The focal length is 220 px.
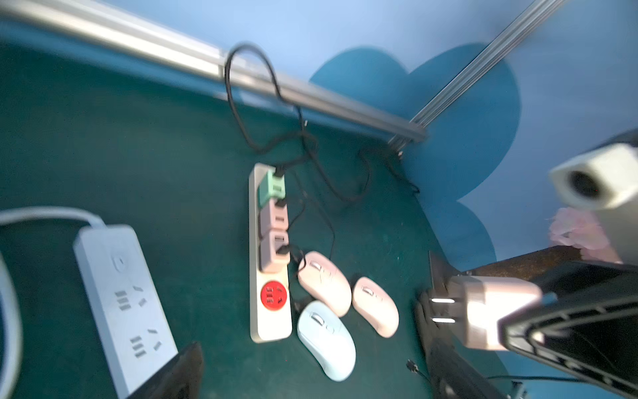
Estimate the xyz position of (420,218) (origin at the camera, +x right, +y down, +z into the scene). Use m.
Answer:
(0.293, 0.008, 0.622)

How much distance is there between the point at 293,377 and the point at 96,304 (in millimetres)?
223

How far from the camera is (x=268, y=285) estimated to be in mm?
286

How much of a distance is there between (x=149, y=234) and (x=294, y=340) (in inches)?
8.74

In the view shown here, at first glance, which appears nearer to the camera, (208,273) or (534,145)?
(208,273)

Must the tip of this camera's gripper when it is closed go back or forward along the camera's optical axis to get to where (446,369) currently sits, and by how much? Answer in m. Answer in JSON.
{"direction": "back", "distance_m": 0.018}

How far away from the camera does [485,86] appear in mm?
559

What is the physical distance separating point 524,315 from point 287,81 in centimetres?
43.7

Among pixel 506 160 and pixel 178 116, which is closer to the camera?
pixel 178 116

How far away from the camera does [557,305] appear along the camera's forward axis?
0.130 m

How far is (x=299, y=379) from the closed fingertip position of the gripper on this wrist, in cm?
24.3

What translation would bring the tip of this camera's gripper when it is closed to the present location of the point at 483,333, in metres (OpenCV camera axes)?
(0.108, 0.020, 0.047)

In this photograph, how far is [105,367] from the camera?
20.3cm

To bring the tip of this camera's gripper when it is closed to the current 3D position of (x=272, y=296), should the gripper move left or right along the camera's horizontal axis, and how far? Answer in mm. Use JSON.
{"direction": "left", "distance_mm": 54}

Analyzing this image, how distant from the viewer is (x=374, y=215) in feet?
1.681

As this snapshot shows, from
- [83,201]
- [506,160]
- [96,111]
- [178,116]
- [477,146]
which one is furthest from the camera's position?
[477,146]

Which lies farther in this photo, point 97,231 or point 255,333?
point 255,333

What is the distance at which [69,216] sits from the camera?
8.93 inches

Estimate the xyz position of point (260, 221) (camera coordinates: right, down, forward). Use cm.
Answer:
(-7.4, 0.8, 30.5)

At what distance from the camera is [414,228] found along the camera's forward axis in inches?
22.97

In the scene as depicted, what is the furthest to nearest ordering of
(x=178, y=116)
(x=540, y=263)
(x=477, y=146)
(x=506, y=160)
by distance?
(x=477, y=146) → (x=506, y=160) → (x=540, y=263) → (x=178, y=116)

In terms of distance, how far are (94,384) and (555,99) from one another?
84.7 cm

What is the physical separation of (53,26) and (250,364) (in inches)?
16.44

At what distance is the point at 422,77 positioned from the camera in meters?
0.542

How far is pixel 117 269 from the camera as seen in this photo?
0.212 meters

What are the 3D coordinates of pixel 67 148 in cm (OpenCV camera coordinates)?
(-28.1, -7.3, 25.4)

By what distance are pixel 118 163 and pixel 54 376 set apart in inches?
8.20
